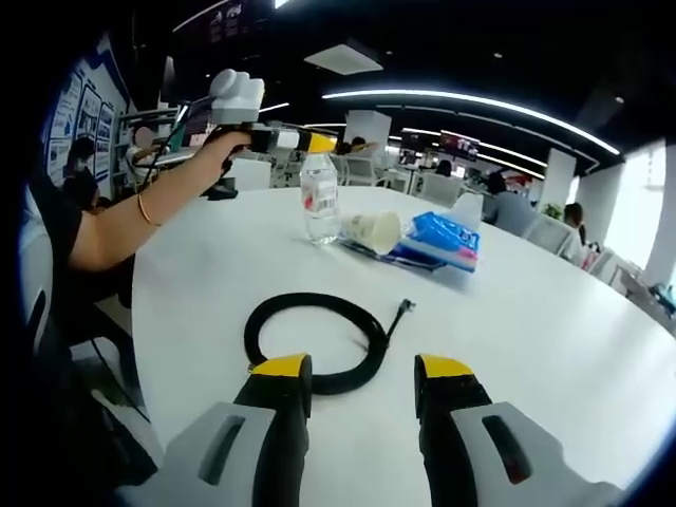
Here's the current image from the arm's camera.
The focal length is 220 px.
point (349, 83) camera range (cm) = 372.8
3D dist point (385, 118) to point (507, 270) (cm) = 517.6
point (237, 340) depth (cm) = 17.4
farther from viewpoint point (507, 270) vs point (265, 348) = point (507, 270)
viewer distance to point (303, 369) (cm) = 9.2
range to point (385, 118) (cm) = 445.4
